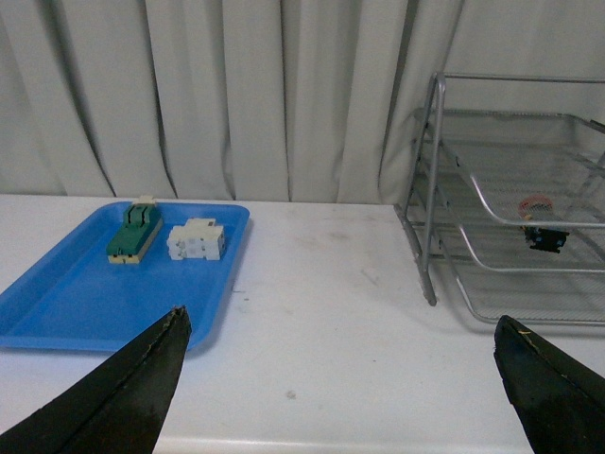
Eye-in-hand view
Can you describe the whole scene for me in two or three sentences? A white table stands in front of a pale grey curtain, with a blue tray on the left holding a green-and-cream part and a whitish part. On the right is a metal rack with see-through mesh shelves, and something reddish and black can be seen on it. Two dark gripper fingers reach in from the bottom corners, with nothing between them.
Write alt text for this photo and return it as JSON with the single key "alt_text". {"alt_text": "Two dark gripper fingers over a white table, with a blue tray of small parts on the left and a metal wire rack on the right."}
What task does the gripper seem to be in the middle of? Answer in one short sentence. It seems to be moving items between a tray and a rack, though it isn't holding anything right now.
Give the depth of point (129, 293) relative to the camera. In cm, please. 50.3
